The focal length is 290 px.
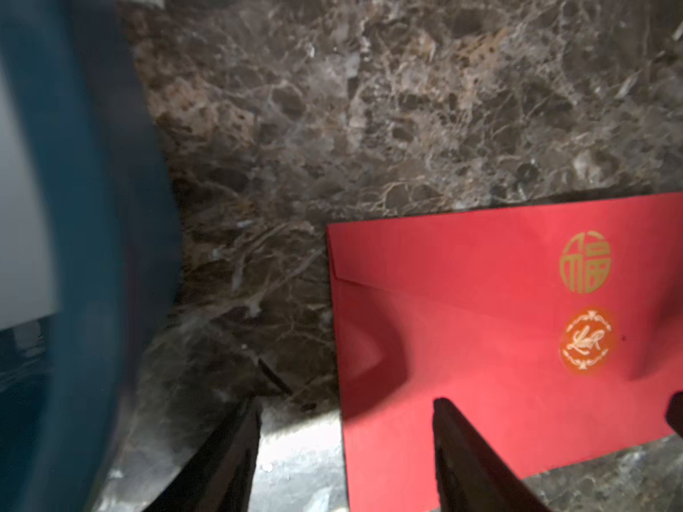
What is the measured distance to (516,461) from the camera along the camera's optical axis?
0.413ft

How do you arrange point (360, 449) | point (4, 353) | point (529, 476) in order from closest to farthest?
point (4, 353)
point (360, 449)
point (529, 476)

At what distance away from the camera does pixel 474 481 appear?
0.227ft

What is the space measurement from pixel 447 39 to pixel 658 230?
125 millimetres

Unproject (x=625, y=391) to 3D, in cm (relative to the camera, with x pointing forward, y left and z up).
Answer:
(13.7, -13.3, -5.9)

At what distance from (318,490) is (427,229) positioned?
0.097m

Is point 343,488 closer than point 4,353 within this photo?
No

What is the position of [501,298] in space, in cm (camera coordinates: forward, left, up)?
(11.5, -6.4, -1.6)

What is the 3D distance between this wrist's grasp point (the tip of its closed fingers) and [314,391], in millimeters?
11

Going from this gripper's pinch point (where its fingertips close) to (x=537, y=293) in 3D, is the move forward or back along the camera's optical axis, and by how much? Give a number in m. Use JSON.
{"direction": "forward", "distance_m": 0.023}

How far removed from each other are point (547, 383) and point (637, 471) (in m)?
0.080

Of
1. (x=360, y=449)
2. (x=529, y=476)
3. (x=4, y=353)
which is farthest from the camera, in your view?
(x=529, y=476)

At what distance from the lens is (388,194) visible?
101 mm

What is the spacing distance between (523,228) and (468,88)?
0.180ft

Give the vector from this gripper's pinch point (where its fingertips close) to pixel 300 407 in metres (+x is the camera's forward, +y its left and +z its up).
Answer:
(0.005, 0.014, -0.001)

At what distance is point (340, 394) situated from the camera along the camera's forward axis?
0.341 feet

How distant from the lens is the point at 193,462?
0.068 meters

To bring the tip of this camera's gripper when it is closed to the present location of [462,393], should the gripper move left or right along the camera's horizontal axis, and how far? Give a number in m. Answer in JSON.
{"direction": "right", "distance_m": 0.048}

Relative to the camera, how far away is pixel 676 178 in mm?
133

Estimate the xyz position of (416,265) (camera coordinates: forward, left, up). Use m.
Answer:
(0.106, -0.027, -0.003)

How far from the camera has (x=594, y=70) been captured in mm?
117

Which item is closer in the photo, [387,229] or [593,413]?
[387,229]

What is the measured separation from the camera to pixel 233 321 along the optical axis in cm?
9.3

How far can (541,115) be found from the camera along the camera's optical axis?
0.370ft

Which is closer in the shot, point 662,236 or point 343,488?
point 343,488

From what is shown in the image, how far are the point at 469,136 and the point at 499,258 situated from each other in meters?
0.045

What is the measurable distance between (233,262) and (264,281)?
0.011m
